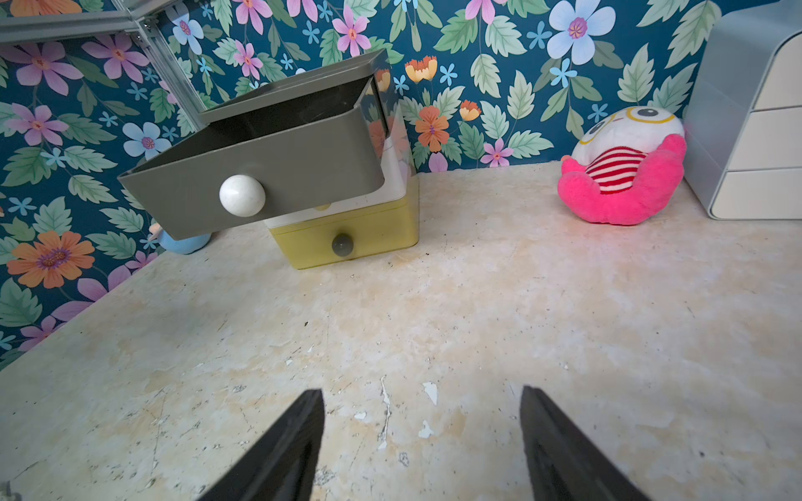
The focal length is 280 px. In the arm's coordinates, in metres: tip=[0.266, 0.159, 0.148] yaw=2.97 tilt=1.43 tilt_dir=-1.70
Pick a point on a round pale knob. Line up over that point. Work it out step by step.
Round pale knob: pixel (240, 188)
Spot straight below the gripper: below the image
Offset right in the image ≈ -0.121 m
Offset up in the image ≈ 0.135 m
Image right, in the arm's axes = (cos(yaw), sin(yaw)) = (cos(2.97), sin(2.97)) = (-0.985, 0.171)
Image up, in the arm's axes = (-sin(yaw), cos(yaw)) = (-0.171, -0.985)
Move = offset right · image right + offset up · image up = -0.121 · (-0.985, 0.171) + 0.135 · (-0.171, -0.985) = (0.096, -0.154) m
New position = tip + move = (0.266, 0.159) + (0.096, -0.154) = (0.362, 0.005) m
Distance to move = √(0.096² + (-0.154)²) = 0.181 m
Lined up already (within 0.02 m)? 0.181 ≥ 0.02, so no
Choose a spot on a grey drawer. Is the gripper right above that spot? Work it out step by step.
Grey drawer: pixel (299, 134)
Spot straight below the gripper: below the image
Offset right in the image ≈ -0.070 m
Offset up in the image ≈ 0.151 m
Image right, in the arm's axes = (cos(yaw), sin(yaw)) = (cos(2.97), sin(2.97)) = (-0.985, 0.171)
Image up, in the arm's axes = (-sin(yaw), cos(yaw)) = (-0.171, -0.985)
Move = offset right · image right + offset up · image up = -0.070 · (-0.985, 0.171) + 0.151 · (-0.171, -0.985) = (0.043, -0.161) m
New position = tip + move = (0.266, 0.159) + (0.043, -0.161) = (0.309, -0.002) m
Distance to move = √(0.043² + (-0.161)²) = 0.167 m
Lined up (within 0.02 m)? 0.167 ≥ 0.02, so no
